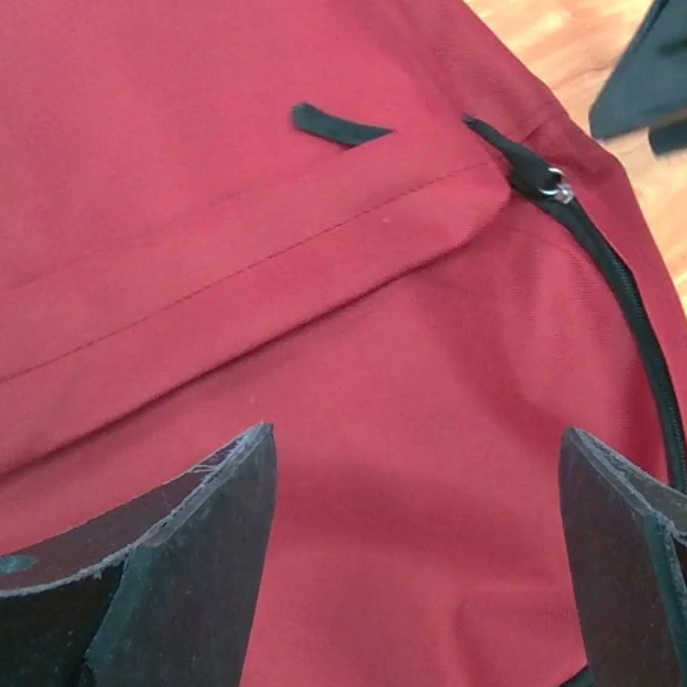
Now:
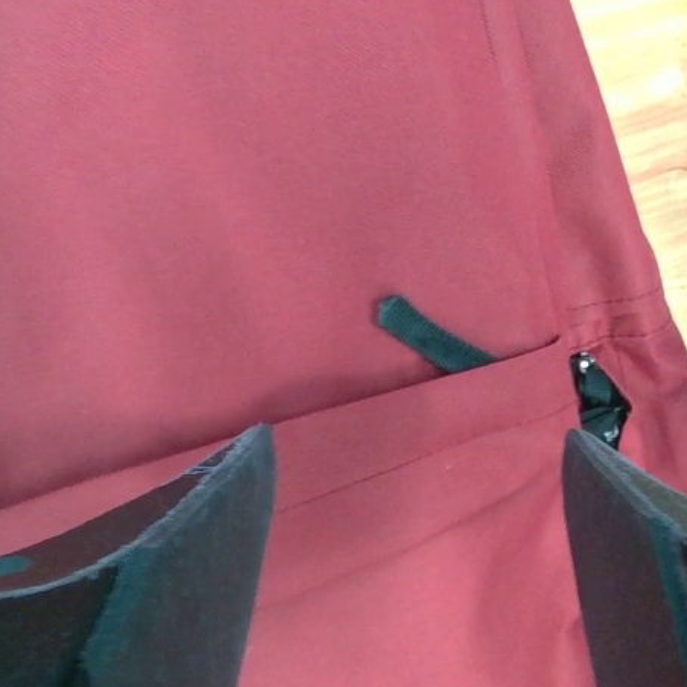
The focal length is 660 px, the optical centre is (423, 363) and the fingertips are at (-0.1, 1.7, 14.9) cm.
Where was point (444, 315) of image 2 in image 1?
[350, 112]
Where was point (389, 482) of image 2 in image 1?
[336, 236]
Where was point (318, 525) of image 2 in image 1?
[281, 273]
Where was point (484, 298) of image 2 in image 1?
[382, 99]
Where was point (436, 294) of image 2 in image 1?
[339, 99]
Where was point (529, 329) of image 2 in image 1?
[429, 114]
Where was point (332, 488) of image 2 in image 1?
[287, 245]
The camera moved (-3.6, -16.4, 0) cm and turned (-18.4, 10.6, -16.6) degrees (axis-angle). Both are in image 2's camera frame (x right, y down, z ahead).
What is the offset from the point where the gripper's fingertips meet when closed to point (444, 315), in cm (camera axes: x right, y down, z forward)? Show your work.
In image 1: (350, 112)
Lens distortion: small
With the camera's turn undone = (350, 112) rotated by (18.4, -10.6, 16.6) degrees = (324, -222)
Disparity in y = -222 − 315 = -537 px
Pixels from centre = -222 − 363 = -585 px
Depth = (focal length × move down − pixels from centre × move ahead) ÷ disparity = (660 × (-16.4) − (-585) × 0) ÷ (-537) = (-10824 − 0) ÷ (-537) = -10824 ÷ (-537) = 20.2 cm
Right of the camera = (x − centre x) × depth ÷ focal length = (444 − 423) × 20.2 ÷ 660 = 0.6 cm
Down from the camera = (y − centre y) × depth ÷ focal length = (315 − 363) × 20.2 ÷ 660 = -1.5 cm
Offset = (right, down, depth) − fingertips = (0.6, -1.5, 20.2) − (-0.1, 1.7, 14.9) = (0.7, -3.2, 5.3) cm
Would closing now pinch that exact spot? no
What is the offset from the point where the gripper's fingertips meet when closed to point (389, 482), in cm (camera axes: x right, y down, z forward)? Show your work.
In image 1: (336, 236)
Lens distortion: small
With the camera's turn undone = (336, 236) rotated by (18.4, -10.6, 16.6) degrees = (269, -60)
Disparity in y = -60 − 482 = -542 px
Pixels from centre = -60 − 363 = -423 px
Depth = (focal length × move down − pixels from centre × move ahead) ÷ disparity = (660 × (-16.4) − (-423) × 0) ÷ (-542) = (-10824 − 0) ÷ (-542) = -10824 ÷ (-542) = 20.0 cm
Right of the camera = (x − centre x) × depth ÷ focal length = (389 − 423) × 20.0 ÷ 660 = -1.0 cm
Down from the camera = (y − centre y) × depth ÷ focal length = (482 − 363) × 20.0 ÷ 660 = 3.6 cm
Offset = (right, down, depth) − fingertips = (-1.0, 3.6, 20.0) − (-0.1, 1.7, 14.9) = (-0.9, 1.9, 5.1) cm
Would closing now pinch that exact spot? no
